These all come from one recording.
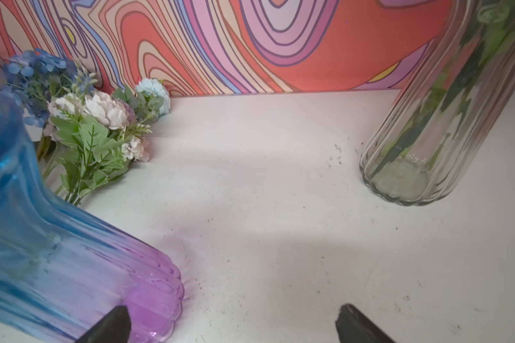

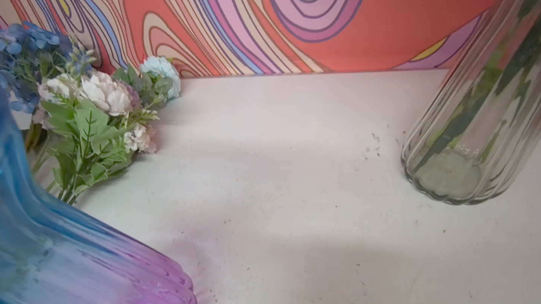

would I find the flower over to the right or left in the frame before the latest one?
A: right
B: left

B

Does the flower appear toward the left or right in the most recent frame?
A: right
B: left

B

